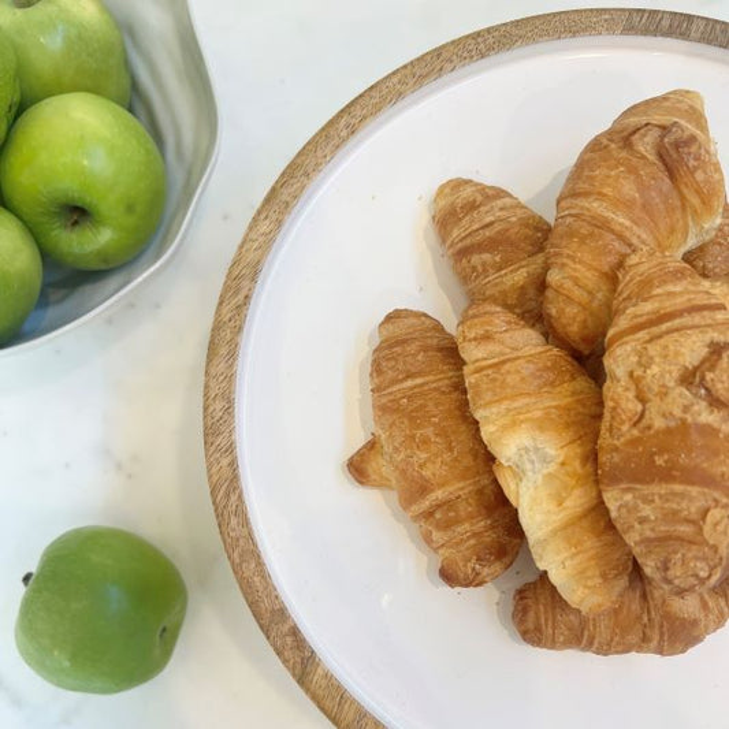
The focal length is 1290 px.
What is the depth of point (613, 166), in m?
0.530
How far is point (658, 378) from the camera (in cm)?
48.3
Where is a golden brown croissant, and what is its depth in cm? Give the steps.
Pixel: (545, 450)
Endpoints: (487, 302), (602, 609)
Size in pixels = √((602 − 487)² + (609 − 302)²) = 328 px
Actual size ≈ 12.9 cm
Depth = focal length × actual size ÷ size in pixels = 1290 × 12.9 ÷ 328 = 50.7 cm
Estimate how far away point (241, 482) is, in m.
0.546
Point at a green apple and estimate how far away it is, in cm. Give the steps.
Pixel: (100, 612)
Endpoints: (33, 669), (163, 554)
Size in pixels = √((163 − 33)² + (669 − 554)²) = 174 px
Actual size ≈ 7.7 cm
Depth = focal length × actual size ÷ size in pixels = 1290 × 7.7 ÷ 174 = 57.1 cm
